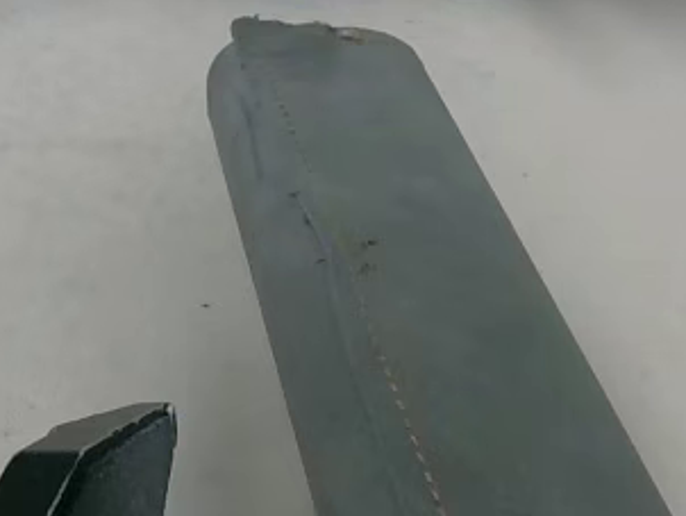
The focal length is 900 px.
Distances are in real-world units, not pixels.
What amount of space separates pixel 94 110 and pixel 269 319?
83mm

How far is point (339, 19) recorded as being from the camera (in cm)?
27.2

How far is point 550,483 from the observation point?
13.6cm

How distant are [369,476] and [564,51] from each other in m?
0.196

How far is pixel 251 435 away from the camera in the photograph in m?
0.162

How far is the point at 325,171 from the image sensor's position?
183 millimetres

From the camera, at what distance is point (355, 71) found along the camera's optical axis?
0.212 meters

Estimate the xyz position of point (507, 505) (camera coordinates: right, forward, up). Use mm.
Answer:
(25, 131, -37)

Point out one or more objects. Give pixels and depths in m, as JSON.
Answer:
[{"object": "grey case", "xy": [419, 408], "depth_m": 0.143}]

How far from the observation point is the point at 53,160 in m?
0.205

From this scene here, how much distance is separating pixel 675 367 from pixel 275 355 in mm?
92

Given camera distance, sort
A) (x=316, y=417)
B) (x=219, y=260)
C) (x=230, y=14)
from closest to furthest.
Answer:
(x=316, y=417)
(x=219, y=260)
(x=230, y=14)

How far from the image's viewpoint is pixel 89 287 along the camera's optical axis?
0.589 ft

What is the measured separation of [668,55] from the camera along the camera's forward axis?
0.305 meters

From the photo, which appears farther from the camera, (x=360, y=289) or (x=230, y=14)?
(x=230, y=14)

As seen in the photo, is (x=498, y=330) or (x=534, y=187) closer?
(x=498, y=330)

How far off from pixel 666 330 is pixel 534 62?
10.9 centimetres

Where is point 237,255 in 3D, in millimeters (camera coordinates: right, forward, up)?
(-23, 195, 0)
